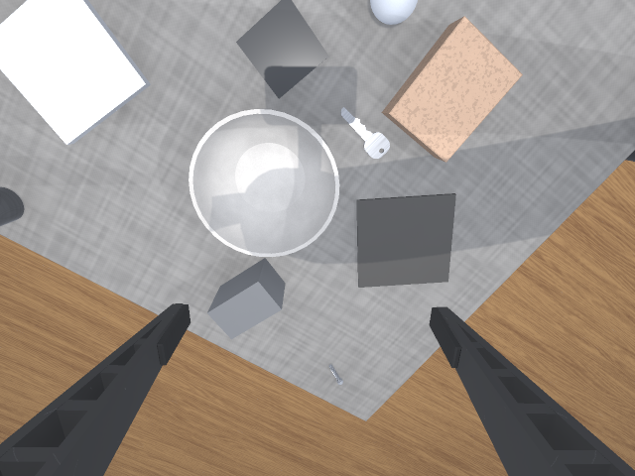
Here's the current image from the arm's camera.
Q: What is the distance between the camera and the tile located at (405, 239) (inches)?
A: Close to 12.2 inches.
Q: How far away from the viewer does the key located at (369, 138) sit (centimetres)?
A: That's 27.8 centimetres.
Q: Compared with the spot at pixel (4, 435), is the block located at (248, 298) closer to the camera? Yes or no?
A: Yes
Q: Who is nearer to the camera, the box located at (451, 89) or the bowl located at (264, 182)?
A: The box is nearer the lens.
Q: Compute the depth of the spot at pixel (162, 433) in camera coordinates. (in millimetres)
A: It's 1685 millimetres away.
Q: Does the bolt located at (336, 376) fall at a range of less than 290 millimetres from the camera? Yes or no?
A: No
